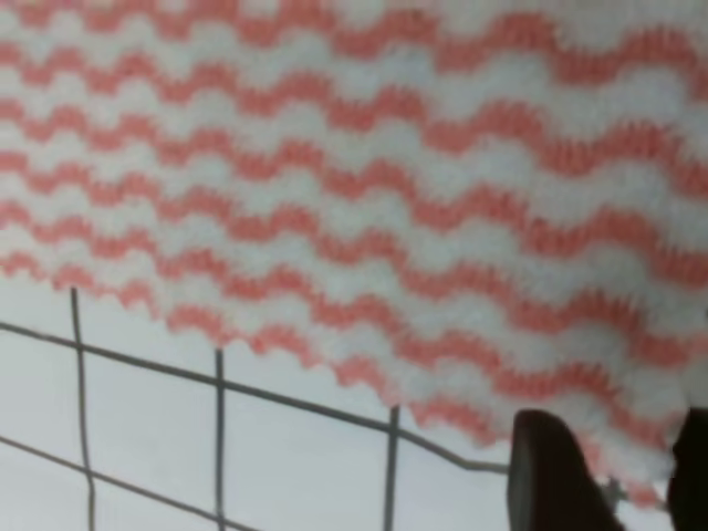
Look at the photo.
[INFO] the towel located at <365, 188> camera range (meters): 0.135
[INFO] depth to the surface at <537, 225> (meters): 0.122
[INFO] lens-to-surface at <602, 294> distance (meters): 0.120
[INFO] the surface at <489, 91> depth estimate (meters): 0.121
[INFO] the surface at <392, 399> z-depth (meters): 0.145
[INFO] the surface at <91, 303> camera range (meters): 0.180
